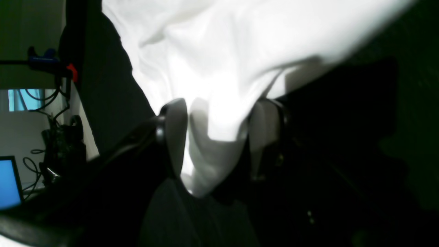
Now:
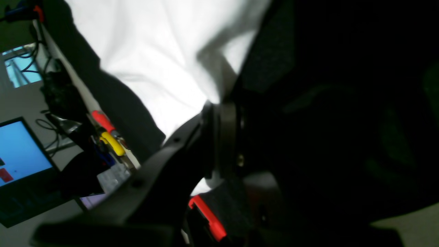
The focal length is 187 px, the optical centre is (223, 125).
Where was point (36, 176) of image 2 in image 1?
out of view
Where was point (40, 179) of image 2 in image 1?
out of view
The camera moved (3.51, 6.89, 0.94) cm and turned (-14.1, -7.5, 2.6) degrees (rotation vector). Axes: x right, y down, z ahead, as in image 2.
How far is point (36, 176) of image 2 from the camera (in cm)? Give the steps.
Match in image 1: out of view, so can't triangulate
Depth by eye: about 83.4 cm
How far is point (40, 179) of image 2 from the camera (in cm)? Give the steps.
Match in image 1: out of view, so can't triangulate
Depth by eye: about 85.8 cm
